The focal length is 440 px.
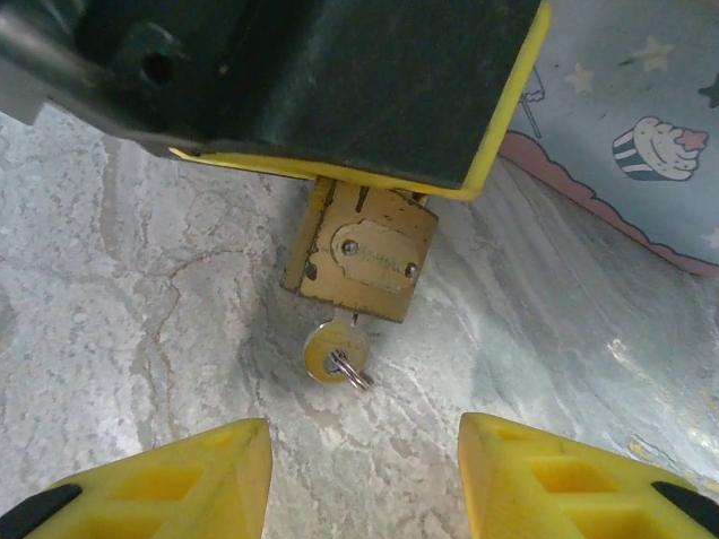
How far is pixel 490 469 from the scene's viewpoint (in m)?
0.07

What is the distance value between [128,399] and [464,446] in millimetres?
80

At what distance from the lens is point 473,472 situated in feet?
0.27

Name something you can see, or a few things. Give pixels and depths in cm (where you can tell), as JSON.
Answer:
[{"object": "padlock", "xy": [365, 253], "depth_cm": 9.1}, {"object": "key", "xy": [331, 355], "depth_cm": 10.1}, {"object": "thin wire ring", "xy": [354, 372]}]

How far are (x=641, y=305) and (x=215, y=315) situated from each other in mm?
110

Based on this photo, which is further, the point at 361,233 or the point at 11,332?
the point at 11,332

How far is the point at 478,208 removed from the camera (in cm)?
12.5

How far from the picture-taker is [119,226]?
126 millimetres

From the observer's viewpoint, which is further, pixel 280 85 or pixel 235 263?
pixel 235 263

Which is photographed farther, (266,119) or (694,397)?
(694,397)

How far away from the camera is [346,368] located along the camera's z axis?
0.337ft

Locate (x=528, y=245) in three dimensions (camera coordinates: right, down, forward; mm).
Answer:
(46, -6, 120)

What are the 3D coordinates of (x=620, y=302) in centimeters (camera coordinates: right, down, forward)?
(6.7, 0.9, 11.3)

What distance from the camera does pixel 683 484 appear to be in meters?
0.06

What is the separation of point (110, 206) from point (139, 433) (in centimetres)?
6.6

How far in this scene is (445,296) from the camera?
115 millimetres

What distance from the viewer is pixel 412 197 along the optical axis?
9.5 centimetres

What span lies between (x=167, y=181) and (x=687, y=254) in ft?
0.47
